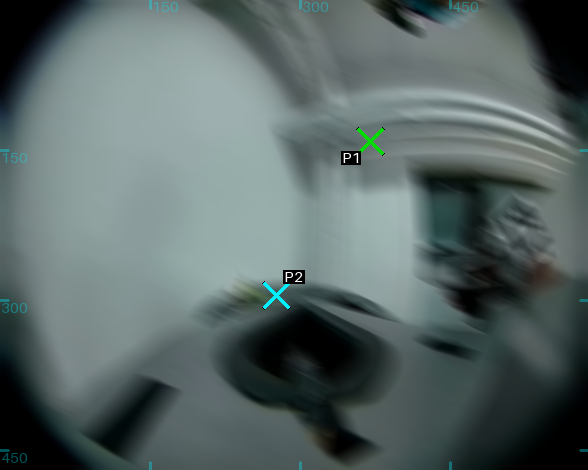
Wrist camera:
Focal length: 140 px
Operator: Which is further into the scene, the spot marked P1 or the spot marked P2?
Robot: The spot marked P1
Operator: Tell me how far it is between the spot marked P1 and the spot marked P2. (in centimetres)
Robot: Roughly 152.7 centimetres
